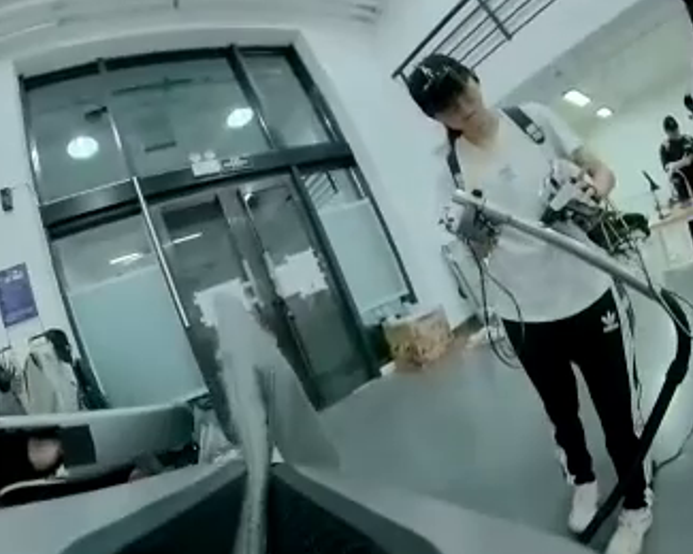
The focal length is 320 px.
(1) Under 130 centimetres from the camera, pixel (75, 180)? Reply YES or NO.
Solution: NO
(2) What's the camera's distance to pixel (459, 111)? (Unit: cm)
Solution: 85.6 centimetres
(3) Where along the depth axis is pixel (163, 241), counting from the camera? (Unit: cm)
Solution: 262.3 centimetres
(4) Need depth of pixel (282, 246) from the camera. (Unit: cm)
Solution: 329.1 centimetres
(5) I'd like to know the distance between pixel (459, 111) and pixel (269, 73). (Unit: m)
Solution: 4.087 metres
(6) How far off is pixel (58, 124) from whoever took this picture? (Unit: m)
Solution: 2.296 metres
